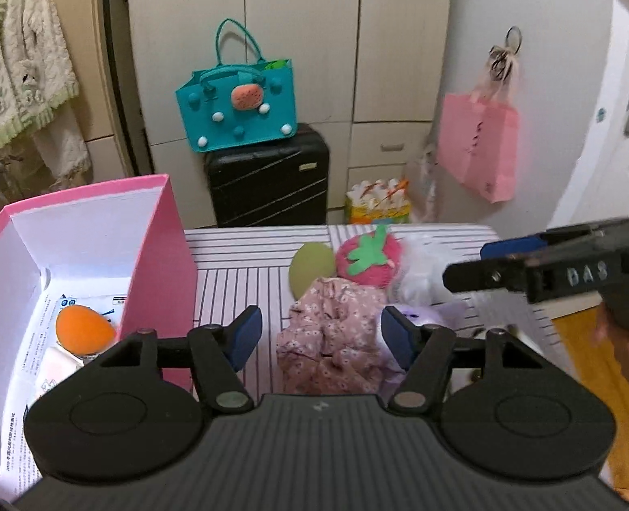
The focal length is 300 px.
The photo places the point at (219, 37) at a depth of 66 cm.
For the point at (404, 152) versus the point at (302, 169), the deeper object is the point at (404, 152).
From the lens, the point at (421, 155) is about 107 cm away.
Measured from the camera, the point at (346, 163) sits behind the point at (87, 315) by 90 cm.
